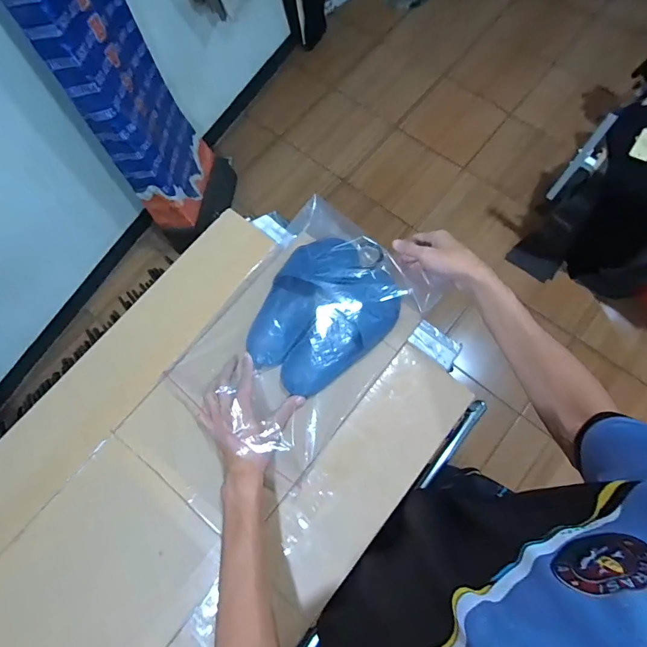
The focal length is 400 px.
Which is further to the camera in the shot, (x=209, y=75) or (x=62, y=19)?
(x=209, y=75)

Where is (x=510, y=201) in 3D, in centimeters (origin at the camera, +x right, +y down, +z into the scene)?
(80.7, -52.6, 173.0)

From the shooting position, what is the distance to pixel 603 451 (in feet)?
1.286

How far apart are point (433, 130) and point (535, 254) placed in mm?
718

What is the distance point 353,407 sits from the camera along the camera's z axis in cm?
59.2

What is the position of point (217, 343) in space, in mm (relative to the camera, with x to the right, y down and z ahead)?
(-166, 31, 626)

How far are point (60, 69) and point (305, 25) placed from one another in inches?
51.83

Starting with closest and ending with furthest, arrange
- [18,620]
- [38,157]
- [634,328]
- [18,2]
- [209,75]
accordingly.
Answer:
[18,620] < [18,2] < [38,157] < [634,328] < [209,75]

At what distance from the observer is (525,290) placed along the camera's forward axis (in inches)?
66.13

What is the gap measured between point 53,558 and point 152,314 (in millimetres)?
364

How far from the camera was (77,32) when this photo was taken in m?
1.083

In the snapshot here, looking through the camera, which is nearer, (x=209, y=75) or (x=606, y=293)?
(x=606, y=293)

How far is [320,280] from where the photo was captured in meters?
0.583

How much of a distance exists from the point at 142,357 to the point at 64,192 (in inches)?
49.81

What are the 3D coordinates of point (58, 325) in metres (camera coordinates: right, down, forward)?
(-1.106, 0.009, 1.673)

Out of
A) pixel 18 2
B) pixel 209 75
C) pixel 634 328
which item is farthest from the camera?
pixel 209 75

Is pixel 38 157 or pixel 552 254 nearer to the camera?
pixel 38 157

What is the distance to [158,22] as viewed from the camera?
4.873 ft

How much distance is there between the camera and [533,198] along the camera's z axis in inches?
68.11

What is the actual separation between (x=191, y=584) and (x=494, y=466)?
1.150m

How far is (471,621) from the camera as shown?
0.258 meters

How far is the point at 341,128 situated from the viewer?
1.872 m

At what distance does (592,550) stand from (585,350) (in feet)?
5.194
